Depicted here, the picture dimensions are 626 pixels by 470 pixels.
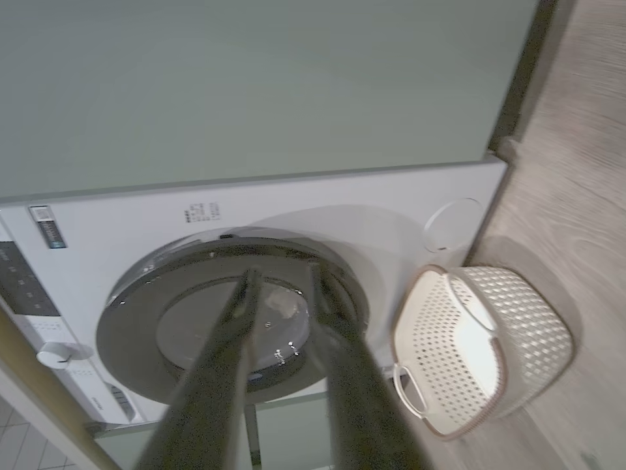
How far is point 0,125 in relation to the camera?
0.947ft

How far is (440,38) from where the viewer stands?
37.8 cm

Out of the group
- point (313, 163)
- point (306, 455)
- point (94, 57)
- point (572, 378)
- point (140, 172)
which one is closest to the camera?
point (94, 57)

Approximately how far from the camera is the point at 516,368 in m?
0.41

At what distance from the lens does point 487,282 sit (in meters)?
0.50

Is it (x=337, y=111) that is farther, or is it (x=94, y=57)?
(x=337, y=111)

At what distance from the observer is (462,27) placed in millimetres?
378

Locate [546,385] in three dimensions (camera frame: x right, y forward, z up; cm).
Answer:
(33.8, 47.9, -21.9)

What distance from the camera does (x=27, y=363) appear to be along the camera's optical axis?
0.50 metres

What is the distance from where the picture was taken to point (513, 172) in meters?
0.54

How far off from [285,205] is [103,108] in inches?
9.49

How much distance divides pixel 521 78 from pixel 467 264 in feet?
1.11

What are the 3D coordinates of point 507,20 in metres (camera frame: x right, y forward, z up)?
(0.234, 0.389, 0.258)

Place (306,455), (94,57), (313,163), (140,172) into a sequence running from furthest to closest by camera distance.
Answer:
(306,455) → (313,163) → (140,172) → (94,57)

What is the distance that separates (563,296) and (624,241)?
0.12 meters

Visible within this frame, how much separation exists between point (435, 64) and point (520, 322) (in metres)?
0.35

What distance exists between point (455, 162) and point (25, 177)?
1.829 ft

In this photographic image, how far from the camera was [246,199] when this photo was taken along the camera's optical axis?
0.42 m

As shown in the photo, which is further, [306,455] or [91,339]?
[306,455]

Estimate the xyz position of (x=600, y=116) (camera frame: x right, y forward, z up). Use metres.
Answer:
(0.361, 0.413, 0.149)

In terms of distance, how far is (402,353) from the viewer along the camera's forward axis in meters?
0.68

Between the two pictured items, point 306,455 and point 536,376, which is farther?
point 306,455

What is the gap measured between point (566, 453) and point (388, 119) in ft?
1.83
